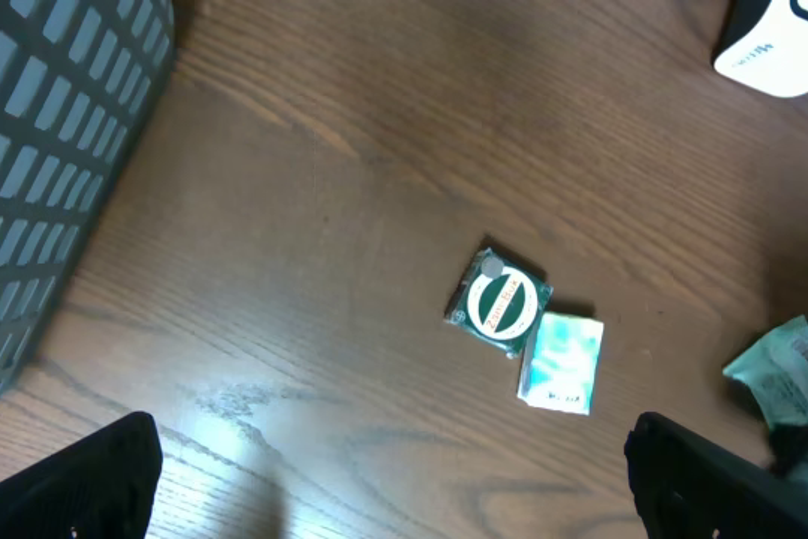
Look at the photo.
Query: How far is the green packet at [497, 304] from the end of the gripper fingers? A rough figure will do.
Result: about 29 cm
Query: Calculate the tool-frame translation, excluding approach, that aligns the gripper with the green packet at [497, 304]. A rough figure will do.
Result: 8 cm right, 12 cm down
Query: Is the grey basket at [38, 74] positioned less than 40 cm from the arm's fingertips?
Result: yes
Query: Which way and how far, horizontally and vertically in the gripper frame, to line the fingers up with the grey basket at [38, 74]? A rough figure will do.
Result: 16 cm left, 6 cm up
